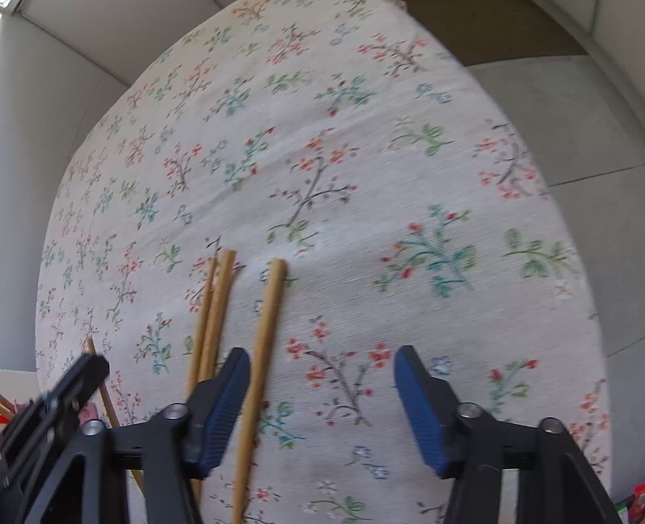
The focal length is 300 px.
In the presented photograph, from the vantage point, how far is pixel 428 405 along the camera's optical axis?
0.067 meters

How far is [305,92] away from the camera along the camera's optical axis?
187 millimetres

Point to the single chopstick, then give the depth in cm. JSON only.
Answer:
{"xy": [264, 343], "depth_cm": 15.6}

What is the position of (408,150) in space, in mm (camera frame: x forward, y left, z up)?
(151, -47, 67)

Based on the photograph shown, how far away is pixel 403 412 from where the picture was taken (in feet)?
0.414

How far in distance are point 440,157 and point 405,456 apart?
15.3cm

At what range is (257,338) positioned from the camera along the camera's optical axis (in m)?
0.157

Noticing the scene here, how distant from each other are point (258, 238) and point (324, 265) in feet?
0.159

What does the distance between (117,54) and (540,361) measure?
1.032 metres

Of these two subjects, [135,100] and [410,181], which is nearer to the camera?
[410,181]

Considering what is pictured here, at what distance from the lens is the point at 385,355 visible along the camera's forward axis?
0.135 meters

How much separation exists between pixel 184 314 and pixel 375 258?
0.430 ft

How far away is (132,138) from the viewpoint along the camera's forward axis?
0.905 ft

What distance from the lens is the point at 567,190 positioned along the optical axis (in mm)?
361

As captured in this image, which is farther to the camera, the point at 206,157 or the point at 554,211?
the point at 206,157

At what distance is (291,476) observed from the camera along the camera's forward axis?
0.140 m

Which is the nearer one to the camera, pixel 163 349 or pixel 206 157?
pixel 163 349

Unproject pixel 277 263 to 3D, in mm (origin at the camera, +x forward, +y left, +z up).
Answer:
(160, 25, 5)
